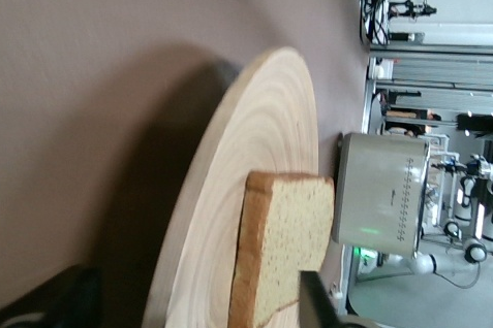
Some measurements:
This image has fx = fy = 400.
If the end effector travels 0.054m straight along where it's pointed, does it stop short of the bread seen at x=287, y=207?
Yes.
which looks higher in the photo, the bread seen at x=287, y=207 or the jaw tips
The bread seen at x=287, y=207.
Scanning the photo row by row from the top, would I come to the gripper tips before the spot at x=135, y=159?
No.
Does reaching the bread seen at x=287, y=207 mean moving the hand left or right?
Right.
